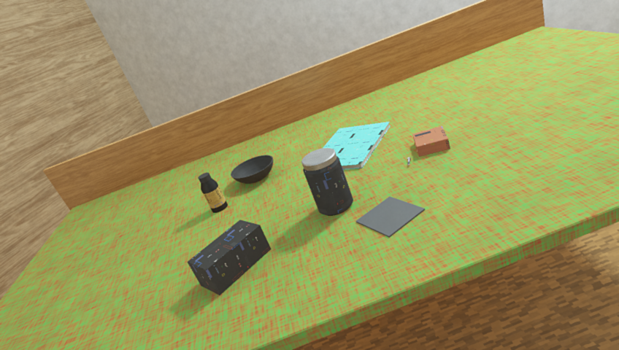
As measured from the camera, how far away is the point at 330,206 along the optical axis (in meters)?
0.862

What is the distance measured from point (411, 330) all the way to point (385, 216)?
914 millimetres

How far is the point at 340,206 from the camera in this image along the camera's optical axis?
2.832 feet

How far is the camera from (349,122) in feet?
4.371

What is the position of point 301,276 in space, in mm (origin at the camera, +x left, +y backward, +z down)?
(15, -737, 179)

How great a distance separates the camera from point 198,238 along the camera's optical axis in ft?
3.247

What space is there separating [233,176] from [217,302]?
461 mm

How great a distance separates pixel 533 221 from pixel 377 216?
0.268 meters

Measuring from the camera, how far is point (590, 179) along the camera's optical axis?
0.707 metres

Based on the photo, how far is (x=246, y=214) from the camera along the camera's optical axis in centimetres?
101.5

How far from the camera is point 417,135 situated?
101.7 centimetres

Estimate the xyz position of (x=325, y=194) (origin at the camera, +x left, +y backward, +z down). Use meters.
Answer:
(-0.032, -0.849, 0.039)

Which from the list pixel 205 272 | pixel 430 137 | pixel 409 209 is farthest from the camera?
pixel 430 137

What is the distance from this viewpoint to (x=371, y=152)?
1.078 metres

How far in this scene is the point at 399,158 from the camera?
100.3cm

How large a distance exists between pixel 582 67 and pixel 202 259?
1070 millimetres

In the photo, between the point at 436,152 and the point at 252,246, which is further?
the point at 436,152

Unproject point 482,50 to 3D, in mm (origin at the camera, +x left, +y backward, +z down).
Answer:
(-627, -1526, -452)

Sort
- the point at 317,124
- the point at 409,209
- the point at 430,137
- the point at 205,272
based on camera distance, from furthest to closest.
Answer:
the point at 317,124 → the point at 430,137 → the point at 409,209 → the point at 205,272

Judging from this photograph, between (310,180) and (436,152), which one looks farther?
(436,152)

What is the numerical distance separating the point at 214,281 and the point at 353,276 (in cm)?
25.3

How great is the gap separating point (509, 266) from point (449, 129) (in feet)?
2.888
